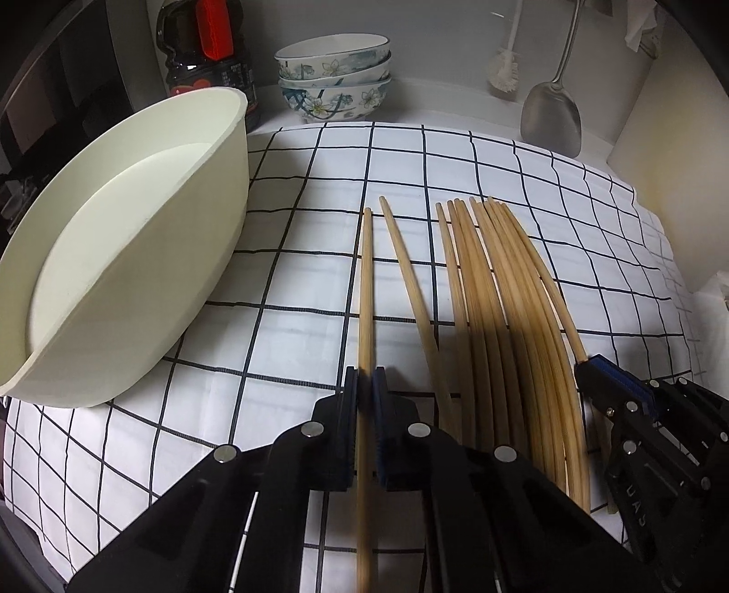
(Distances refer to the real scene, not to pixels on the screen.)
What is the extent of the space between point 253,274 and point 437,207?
0.132 metres

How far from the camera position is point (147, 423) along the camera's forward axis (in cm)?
10.8

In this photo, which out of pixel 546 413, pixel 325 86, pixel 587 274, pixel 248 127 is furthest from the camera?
pixel 248 127

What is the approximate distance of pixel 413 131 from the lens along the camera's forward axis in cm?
22.1

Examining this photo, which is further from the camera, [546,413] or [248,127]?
[248,127]

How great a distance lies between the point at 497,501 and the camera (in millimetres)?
50

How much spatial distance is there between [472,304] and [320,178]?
14.8 centimetres

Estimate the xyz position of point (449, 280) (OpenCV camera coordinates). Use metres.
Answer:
(0.050, -0.014, 0.158)

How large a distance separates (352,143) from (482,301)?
174mm

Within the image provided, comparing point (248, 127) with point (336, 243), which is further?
point (248, 127)

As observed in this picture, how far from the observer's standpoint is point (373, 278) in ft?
0.519

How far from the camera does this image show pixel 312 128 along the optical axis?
0.226 meters

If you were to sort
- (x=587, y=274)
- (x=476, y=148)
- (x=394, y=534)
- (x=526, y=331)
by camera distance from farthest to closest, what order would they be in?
(x=476, y=148) > (x=587, y=274) > (x=526, y=331) > (x=394, y=534)

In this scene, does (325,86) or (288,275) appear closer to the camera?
(288,275)

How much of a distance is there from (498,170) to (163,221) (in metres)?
0.250

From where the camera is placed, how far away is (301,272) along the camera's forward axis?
15.9cm

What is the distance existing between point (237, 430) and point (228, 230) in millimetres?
103

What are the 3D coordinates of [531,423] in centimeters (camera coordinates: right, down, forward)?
(8.4, 5.9, 11.3)

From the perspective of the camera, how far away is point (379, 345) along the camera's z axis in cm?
13.9

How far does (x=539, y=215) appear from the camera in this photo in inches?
7.71

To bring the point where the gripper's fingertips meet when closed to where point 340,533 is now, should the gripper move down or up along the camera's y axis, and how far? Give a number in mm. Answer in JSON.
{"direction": "down", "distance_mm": 65}

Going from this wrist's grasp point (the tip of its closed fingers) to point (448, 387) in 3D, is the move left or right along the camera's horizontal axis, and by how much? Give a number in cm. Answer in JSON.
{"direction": "right", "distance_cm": 4.0}

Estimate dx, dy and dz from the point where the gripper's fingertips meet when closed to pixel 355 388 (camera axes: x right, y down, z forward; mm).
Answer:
(-3, -4, -30)

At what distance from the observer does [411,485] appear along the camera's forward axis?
0.205 feet

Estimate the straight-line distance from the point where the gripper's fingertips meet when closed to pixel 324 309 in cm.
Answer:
4.2

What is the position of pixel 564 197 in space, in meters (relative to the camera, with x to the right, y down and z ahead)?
(0.194, -0.104, 0.206)

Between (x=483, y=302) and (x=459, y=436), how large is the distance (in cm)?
7.4
